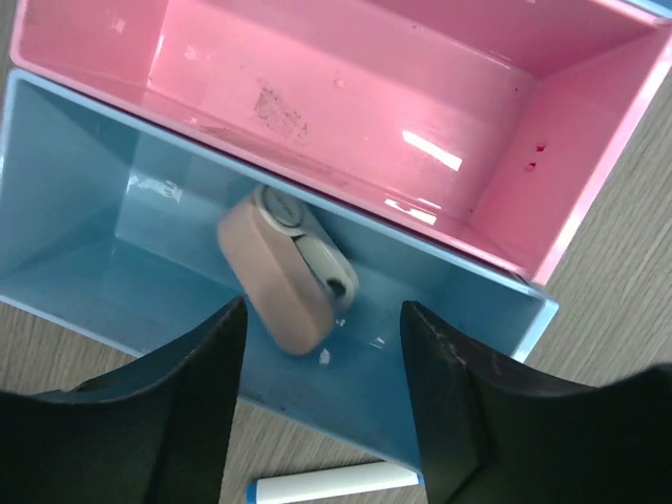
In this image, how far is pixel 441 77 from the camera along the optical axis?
17.6 centimetres

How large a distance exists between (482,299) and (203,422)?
105 millimetres

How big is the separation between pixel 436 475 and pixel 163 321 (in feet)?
0.367

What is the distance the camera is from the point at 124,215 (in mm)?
197

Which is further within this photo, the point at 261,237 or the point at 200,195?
the point at 200,195

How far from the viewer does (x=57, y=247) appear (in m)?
0.160

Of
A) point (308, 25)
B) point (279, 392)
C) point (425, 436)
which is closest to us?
point (425, 436)

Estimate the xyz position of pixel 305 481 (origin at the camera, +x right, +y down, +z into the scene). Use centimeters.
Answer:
(-1.7, 12.2, 22.0)

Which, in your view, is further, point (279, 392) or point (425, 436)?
point (279, 392)

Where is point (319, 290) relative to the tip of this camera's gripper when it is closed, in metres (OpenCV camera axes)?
(-0.003, -0.004, 0.013)

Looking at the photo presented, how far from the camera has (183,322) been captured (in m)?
0.163

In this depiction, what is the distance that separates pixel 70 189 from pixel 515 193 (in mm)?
168

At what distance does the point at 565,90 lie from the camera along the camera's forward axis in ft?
0.480

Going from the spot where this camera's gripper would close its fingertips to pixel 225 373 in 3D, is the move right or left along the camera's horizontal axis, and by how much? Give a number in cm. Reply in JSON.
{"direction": "left", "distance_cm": 2.7}

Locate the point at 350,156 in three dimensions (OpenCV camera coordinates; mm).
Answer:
(6, -44, 186)

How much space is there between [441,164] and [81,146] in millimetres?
145

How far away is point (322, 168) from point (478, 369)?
0.122m

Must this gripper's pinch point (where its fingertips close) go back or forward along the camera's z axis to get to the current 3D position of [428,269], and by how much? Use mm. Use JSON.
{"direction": "forward", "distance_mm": 45}

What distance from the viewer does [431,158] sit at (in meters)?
0.184

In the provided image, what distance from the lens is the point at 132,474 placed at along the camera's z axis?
0.205ft

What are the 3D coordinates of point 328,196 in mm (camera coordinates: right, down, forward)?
(-3, -17, 124)

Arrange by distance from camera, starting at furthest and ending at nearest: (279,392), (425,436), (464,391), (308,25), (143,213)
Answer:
(143,213) > (308,25) > (279,392) > (425,436) > (464,391)

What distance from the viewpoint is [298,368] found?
6.52 inches

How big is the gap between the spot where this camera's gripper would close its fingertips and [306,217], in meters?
0.040

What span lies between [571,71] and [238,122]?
134mm

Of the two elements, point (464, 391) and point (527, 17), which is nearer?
point (464, 391)

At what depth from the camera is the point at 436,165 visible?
184mm
